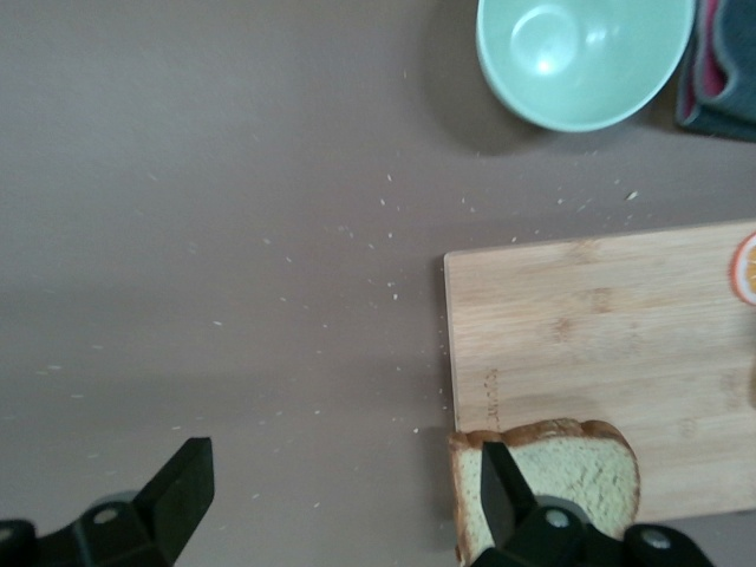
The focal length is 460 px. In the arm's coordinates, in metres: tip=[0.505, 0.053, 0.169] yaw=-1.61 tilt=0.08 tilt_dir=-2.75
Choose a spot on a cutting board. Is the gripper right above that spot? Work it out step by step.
Cutting board: pixel (626, 331)
Spot straight below the gripper: (355, 320)
Offset right in the image ~ 0.198 m
Offset up in the image ~ -0.007 m
Image right, in the arm's axes = (cos(yaw), sin(yaw)) = (cos(-1.61), sin(-1.61)) = (-0.039, -0.999)
Image up, in the arm's axes = (-sin(yaw), cos(yaw)) = (0.999, -0.039)
Move = offset right * image right + offset up * image up = 0.198 * (-0.039, -0.999) + (-0.007) * (0.999, -0.039) = (-0.015, -0.198) m
Goal = tip + move = (0.505, 0.053) + (-0.015, -0.198) = (0.490, -0.145) m
Length of the move = sqrt((-0.015)**2 + (-0.198)**2) = 0.199 m
Lined up (within 0.02 m)? 0.199 >= 0.02, so no
